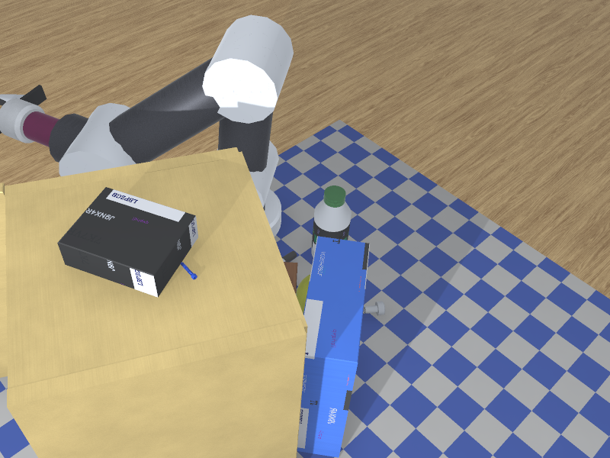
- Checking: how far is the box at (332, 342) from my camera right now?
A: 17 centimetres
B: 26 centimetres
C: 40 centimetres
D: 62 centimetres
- D
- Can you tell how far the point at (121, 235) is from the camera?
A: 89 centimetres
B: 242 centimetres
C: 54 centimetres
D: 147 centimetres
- C
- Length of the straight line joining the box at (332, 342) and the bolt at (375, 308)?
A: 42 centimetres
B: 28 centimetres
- B
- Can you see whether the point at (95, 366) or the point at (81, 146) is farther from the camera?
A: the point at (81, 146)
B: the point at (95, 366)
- A
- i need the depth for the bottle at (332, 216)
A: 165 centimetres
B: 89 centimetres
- B
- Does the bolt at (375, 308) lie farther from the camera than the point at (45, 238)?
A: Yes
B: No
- A
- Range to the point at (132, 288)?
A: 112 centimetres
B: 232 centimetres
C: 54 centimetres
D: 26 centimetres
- C
